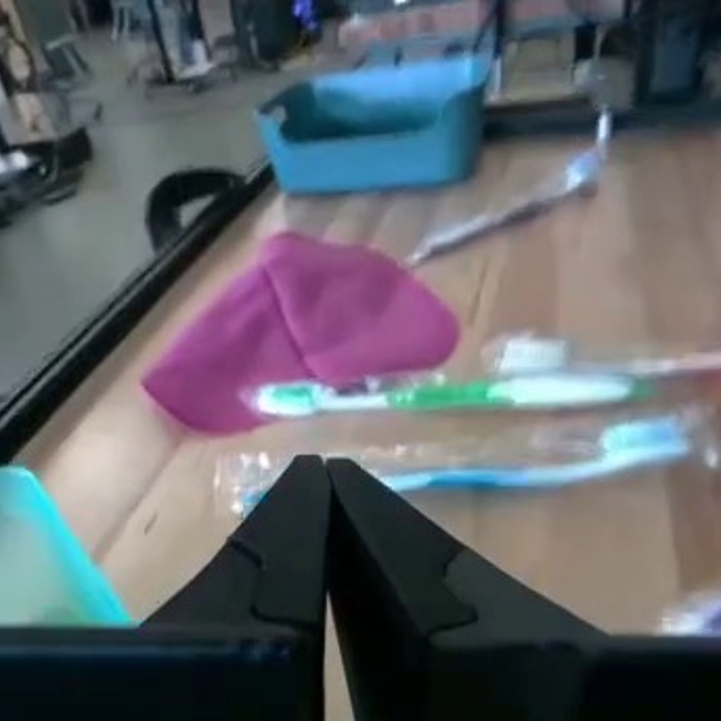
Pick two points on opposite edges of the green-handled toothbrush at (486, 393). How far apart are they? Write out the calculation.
Actual span ≈ 19.1 cm
Edges: (254, 400), (650, 389)
Span in pixels = √((650 − 254)² + (400 − 389)²) = 396 px
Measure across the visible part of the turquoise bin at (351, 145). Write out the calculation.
Actual span ≈ 18.7 cm
Edges: (265, 141), (480, 116)
Span in pixels = √((480 − 265)² + (141 − 116)²) = 216 px
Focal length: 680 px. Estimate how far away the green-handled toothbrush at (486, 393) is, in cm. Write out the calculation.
Depth = focal length × actual span / span in pixels = 680 × 19.1 / 396 = 32.8 cm
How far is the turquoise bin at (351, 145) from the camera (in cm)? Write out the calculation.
Depth = focal length × actual span / span in pixels = 680 × 18.7 / 216 = 58.9 cm
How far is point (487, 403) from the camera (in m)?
0.327
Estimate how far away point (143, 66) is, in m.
6.062
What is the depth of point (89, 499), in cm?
33.4
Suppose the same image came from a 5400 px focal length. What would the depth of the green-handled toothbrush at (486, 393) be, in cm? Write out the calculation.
Depth = focal length × actual span / span in pixels = 5400 × 19.1 / 396 = 260.5 cm
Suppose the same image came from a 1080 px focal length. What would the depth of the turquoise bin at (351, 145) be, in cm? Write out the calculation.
Depth = focal length × actual span / span in pixels = 1080 × 18.7 / 216 = 93.5 cm
